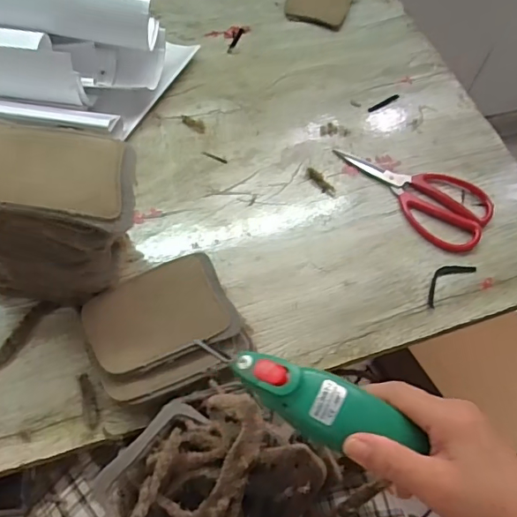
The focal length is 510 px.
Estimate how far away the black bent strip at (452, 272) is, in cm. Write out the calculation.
Edges: (428, 307), (475, 267)
Actual size ≈ 6.5 cm
Apparent size = √((475 - 428)² + (307 - 267)²) = 62 px
Distance = focal length · actual size / apparent size = 510 · 6.5 / 62 = 53.5 cm
